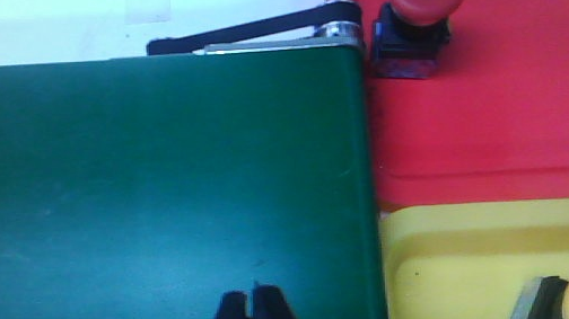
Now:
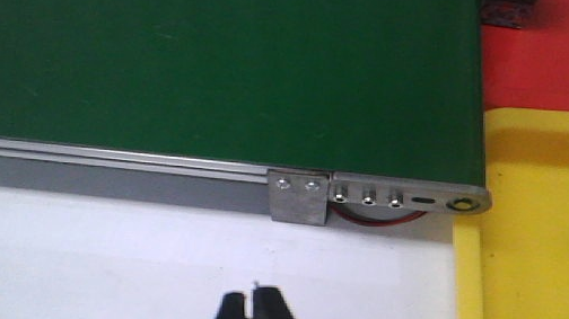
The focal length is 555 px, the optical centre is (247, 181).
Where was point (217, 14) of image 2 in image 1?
[51, 156]
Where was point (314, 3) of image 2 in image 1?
[168, 126]
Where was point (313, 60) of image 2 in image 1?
[175, 206]
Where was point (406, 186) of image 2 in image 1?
out of view
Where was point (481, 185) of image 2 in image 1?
out of view
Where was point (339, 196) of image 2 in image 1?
out of view
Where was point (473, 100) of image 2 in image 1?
[368, 238]
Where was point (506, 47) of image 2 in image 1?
[411, 104]
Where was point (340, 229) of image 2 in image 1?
out of view
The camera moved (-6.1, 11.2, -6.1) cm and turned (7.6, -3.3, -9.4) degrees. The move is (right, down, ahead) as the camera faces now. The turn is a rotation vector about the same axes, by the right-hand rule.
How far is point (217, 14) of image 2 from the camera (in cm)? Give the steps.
Match in image 1: (51, 156)
Lens distortion: small
Without the rotation = (51, 156) rotated by (-7.6, 3.3, 9.4) degrees = (87, 201)
Shift in y = 201 - 14 = 187 px
Pixels from centre = 201 - 181 = 20 px
Depth = (focal length * move down - pixels from centre * move ahead) / shift = (555 * 11.2 - 20 * (-6.1)) / 187 = (6216 - (-122)) / 187 = 6338 / 187 = 33.9 cm
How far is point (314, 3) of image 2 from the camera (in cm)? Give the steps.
Match in image 1: (168, 126)
Lens distortion: small
Without the rotation = (168, 126) rotated by (-7.6, 3.3, 9.4) degrees = (205, 190)
Shift in y = 190 - 3 = 187 px
Pixels from centre = 190 - 181 = 9 px
Depth = (focal length * move down - pixels from centre * move ahead) / shift = (555 * 11.2 - 9 * (-6.1)) / 187 = (6216 - (-54.9)) / 187 = 6270.9 / 187 = 33.5 cm
